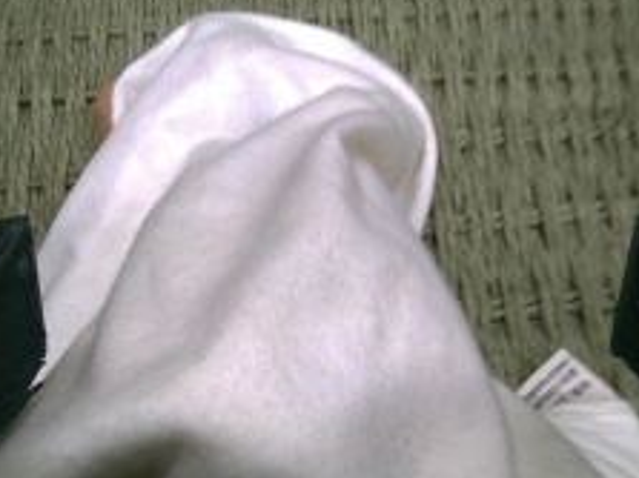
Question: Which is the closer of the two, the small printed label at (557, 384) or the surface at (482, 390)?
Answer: I'd say the surface at (482, 390).

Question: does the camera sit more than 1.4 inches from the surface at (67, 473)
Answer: Yes.

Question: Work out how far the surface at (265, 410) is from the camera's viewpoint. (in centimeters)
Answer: 7.9 centimeters, roughly.

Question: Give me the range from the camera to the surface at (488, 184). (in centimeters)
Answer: I'd say 18.2 centimeters.

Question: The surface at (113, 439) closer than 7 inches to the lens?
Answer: Yes.

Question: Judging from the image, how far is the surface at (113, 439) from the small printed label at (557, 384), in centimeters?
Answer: Roughly 12.0 centimeters in a straight line.

